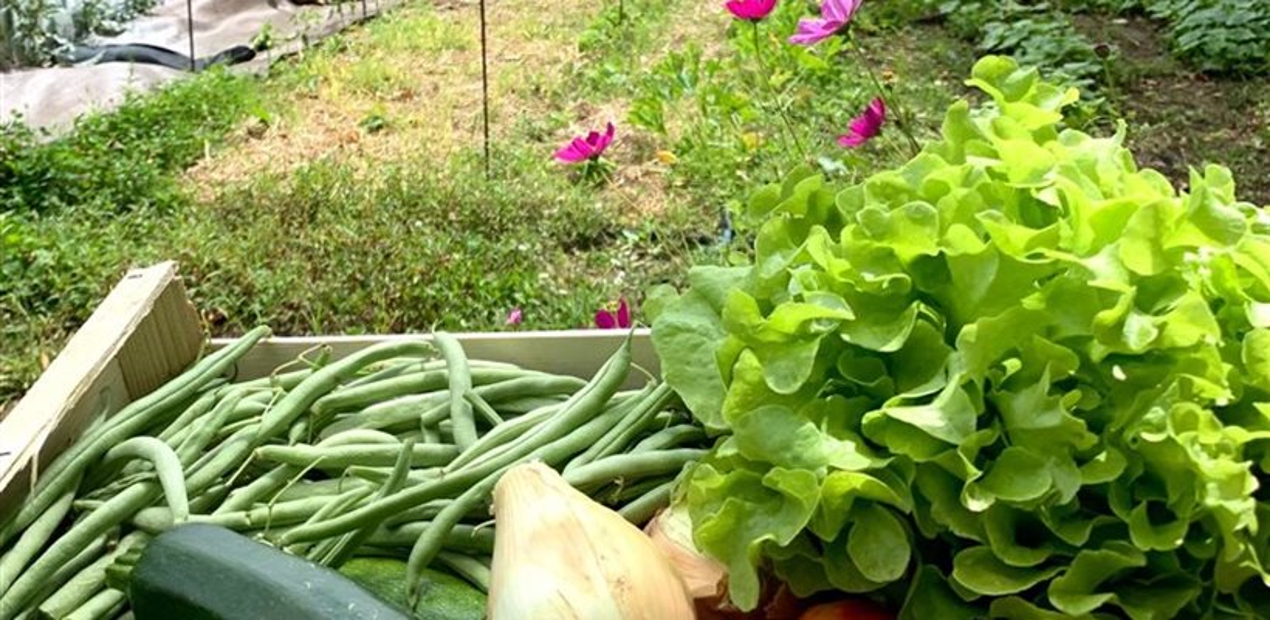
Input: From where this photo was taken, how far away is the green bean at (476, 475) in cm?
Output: Roughly 75.1 cm from the viewpoint.
